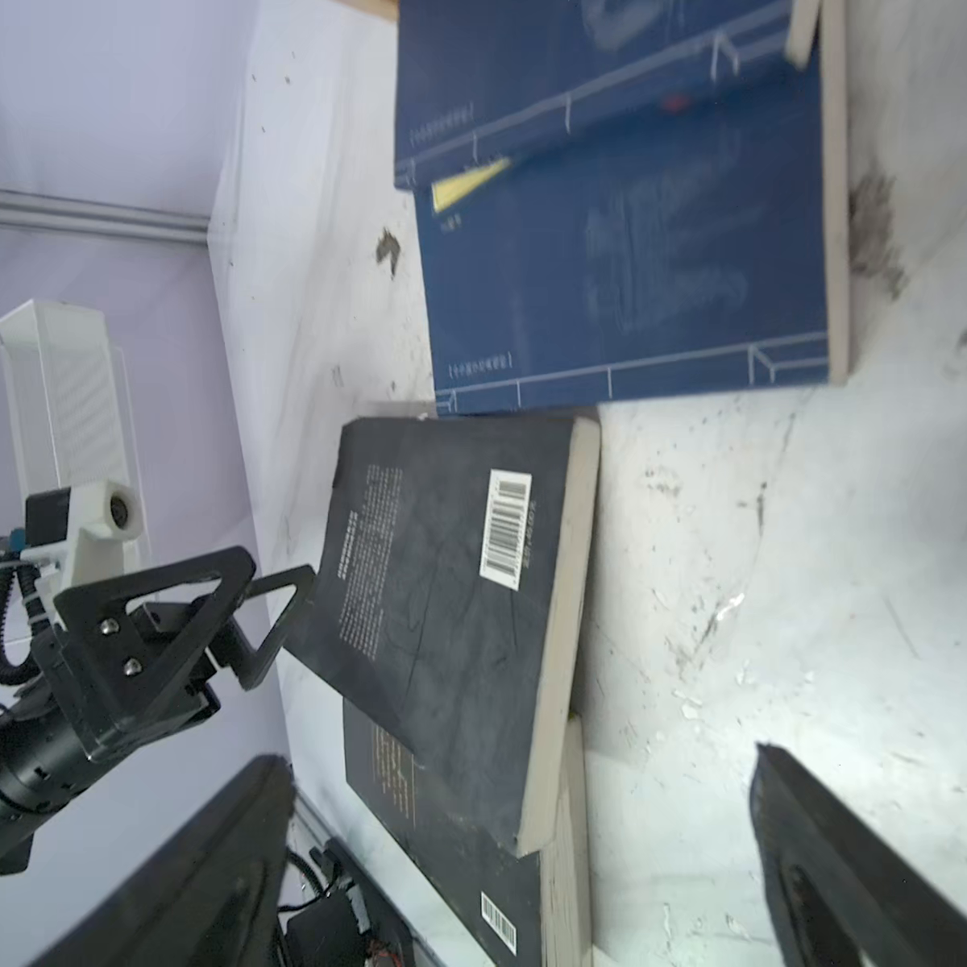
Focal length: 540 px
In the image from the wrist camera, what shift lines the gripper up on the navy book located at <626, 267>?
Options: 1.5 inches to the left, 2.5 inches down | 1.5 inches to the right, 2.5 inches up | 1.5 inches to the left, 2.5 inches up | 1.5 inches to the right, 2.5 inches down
1.5 inches to the right, 2.5 inches up
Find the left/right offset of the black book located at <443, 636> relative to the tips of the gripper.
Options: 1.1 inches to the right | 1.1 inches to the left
1.1 inches to the left
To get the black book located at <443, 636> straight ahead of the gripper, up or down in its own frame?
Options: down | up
down
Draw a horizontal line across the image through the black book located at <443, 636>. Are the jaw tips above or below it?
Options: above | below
below
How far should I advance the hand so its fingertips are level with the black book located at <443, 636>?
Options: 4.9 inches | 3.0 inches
4.9 inches
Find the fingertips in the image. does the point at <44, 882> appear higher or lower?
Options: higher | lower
lower
